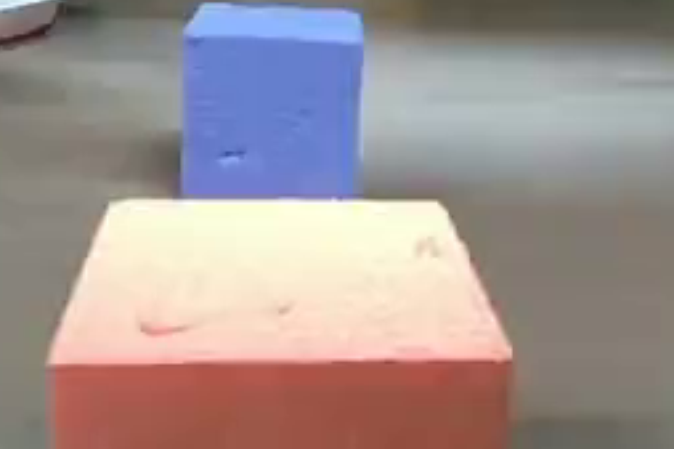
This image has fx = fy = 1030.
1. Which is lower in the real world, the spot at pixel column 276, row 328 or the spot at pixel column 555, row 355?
the spot at pixel column 555, row 355
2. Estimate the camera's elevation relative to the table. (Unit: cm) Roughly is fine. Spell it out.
thirteen centimetres
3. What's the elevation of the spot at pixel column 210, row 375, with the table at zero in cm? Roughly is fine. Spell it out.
six centimetres
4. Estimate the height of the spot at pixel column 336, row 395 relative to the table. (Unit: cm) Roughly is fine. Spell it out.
six centimetres
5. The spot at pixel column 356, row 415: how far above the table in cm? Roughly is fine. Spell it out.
five centimetres
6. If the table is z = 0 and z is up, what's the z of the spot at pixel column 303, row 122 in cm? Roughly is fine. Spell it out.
three centimetres
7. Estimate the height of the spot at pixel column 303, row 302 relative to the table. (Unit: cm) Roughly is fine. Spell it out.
six centimetres
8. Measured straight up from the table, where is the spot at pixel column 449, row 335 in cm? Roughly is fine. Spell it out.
six centimetres
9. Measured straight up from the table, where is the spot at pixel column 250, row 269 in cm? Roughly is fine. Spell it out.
six centimetres
